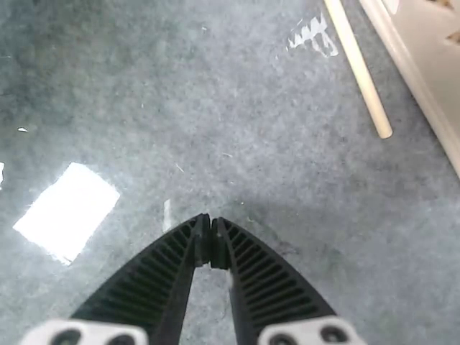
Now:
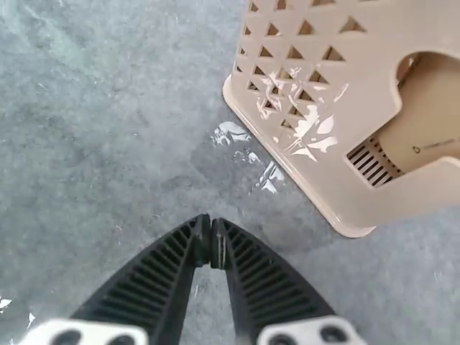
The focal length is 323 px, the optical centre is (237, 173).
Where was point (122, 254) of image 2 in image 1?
[184, 201]
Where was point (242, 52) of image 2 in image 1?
out of view
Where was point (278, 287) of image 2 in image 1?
on the gripper
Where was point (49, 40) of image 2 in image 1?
out of view
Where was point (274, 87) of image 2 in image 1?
out of view
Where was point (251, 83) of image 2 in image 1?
out of view
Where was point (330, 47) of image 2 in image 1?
out of view
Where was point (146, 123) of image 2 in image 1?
[220, 9]
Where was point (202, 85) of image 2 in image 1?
out of view
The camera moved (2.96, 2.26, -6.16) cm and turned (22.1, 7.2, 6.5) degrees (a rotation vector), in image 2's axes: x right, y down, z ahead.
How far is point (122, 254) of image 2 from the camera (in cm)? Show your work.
Match in image 1: (184, 201)
Lens distortion: small
With the camera's turn undone = (184, 201) rotated by (-22.1, -7.2, -6.5) degrees = (143, 351)
Parallax in y = 351 - 254 = 97 px
Pixels from centre = 351 - 173 = 178 px
Depth = (focal length · move down - pixels from centre · move ahead) / parallax = (323 · 2.26 - 178 · (-6.16)) / 97 = (729.98 - (-1096.48)) / 97 = 1826.46 / 97 = 18.8 cm
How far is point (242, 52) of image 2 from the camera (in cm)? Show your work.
Match in image 1: out of view, so can't triangulate
Estimated depth ≈ 18.8 cm
